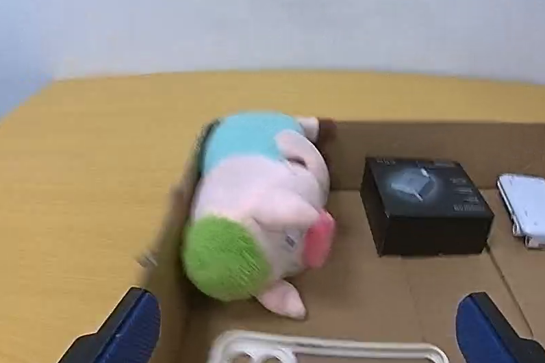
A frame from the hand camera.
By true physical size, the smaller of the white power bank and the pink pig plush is the white power bank.
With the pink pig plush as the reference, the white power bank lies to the right in the picture.
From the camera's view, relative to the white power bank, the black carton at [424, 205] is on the left.
